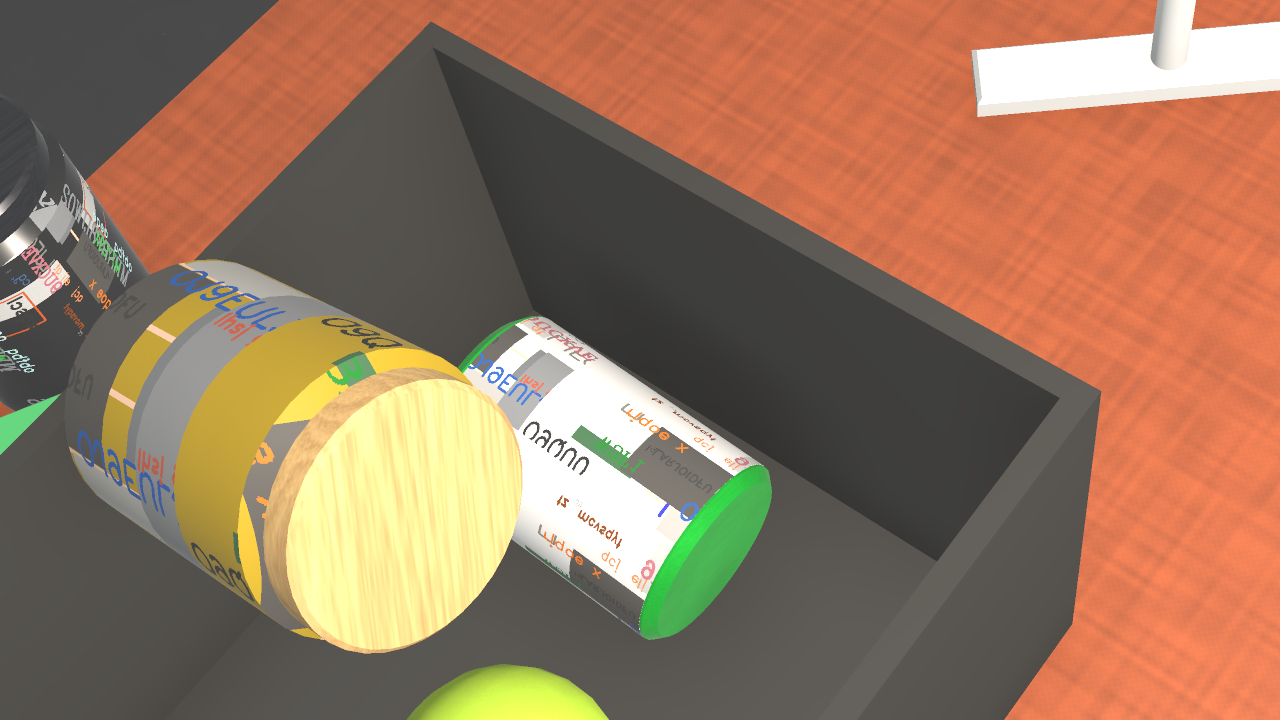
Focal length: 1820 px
farther object (the jar near (295, 453) | pixel (886, 441)) - pixel (886, 441)
the can near (619, 479) distance from viewpoint - 0.62 m
true distance the jar near (295, 453) to the can near (619, 479) - 0.17 m
d(pixel (26, 334), pixel (267, 174)) - 0.15 m
front-most of pixel (267, 174), pixel (543, 256) - pixel (543, 256)
pixel (1054, 528) observed depth - 0.55 m
